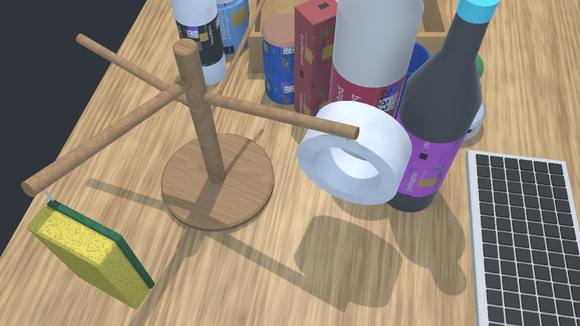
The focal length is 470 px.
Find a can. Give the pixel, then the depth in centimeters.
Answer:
(279, 58), 62.9 centimeters

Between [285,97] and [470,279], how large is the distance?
1.146 feet

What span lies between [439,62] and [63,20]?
72.4 centimetres

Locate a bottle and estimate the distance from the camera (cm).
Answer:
(442,105), 44.6 cm

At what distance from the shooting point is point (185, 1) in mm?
612

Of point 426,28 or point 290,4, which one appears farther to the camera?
point 290,4

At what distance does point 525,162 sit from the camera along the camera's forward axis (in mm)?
630

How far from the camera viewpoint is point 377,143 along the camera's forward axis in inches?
17.19

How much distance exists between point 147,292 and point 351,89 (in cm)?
30.2

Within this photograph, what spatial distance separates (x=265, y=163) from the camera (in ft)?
2.080

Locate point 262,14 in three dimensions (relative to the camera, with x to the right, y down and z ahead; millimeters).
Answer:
(-48, -261, 825)

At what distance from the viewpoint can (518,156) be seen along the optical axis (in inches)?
25.14

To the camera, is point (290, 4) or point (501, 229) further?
point (290, 4)

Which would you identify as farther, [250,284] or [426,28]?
[426,28]

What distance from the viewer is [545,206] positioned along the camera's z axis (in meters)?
0.592

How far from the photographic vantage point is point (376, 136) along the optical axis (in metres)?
0.440

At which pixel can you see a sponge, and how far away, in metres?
(92,253), 0.325 metres

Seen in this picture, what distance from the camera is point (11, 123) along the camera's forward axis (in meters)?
0.775

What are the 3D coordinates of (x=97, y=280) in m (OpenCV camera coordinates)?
(-0.154, 0.094, 0.375)

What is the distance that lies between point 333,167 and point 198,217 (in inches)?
7.41
